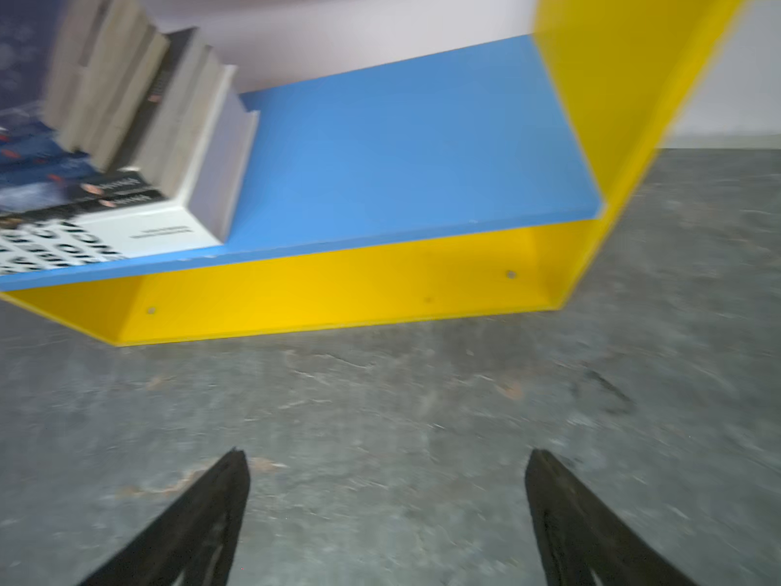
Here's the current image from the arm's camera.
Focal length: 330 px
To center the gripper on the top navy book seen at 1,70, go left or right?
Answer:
Left
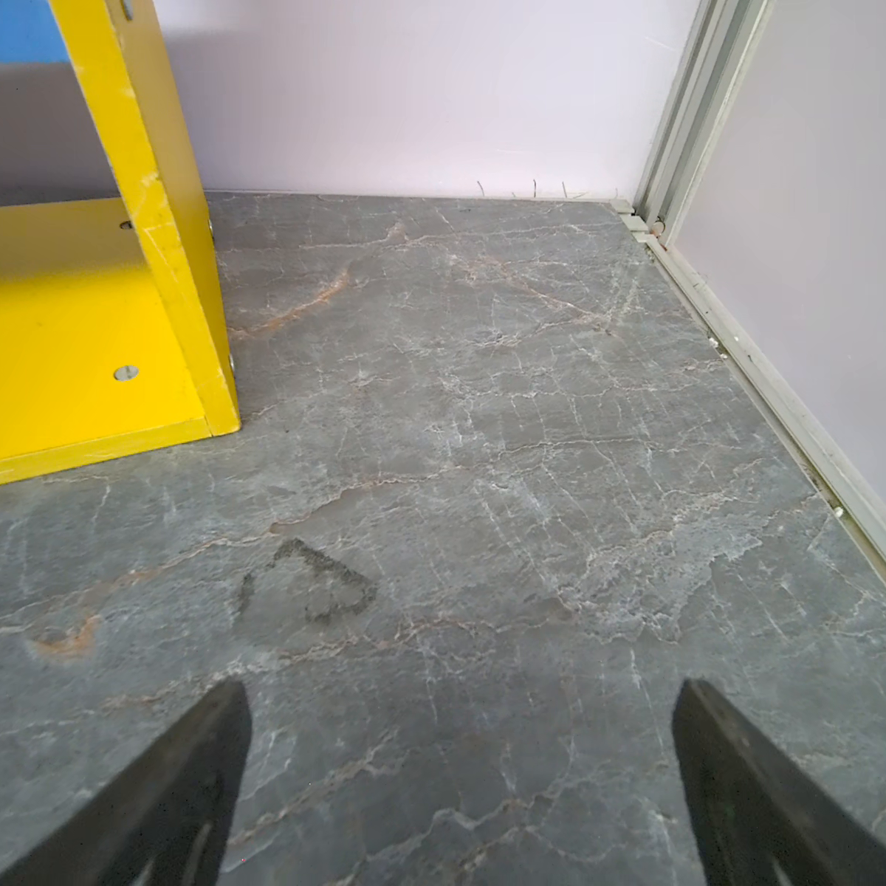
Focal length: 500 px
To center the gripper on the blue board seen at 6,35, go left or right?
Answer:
Left
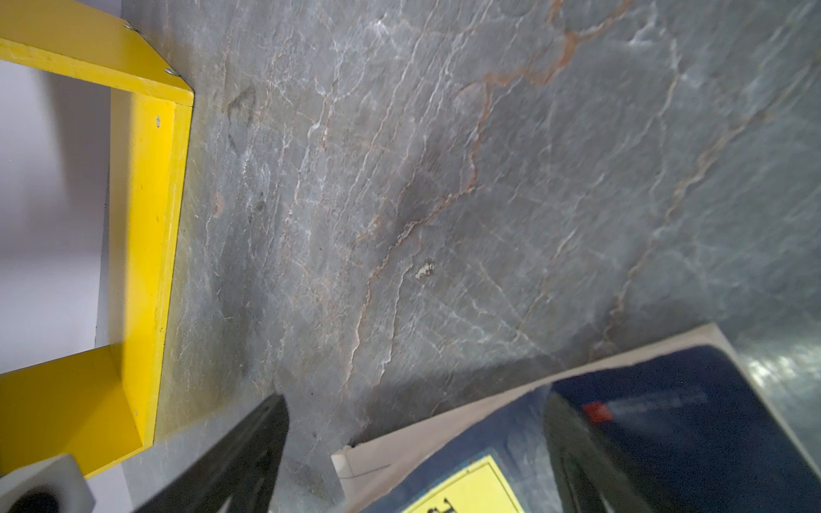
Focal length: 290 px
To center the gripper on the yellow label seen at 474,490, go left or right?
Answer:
Right
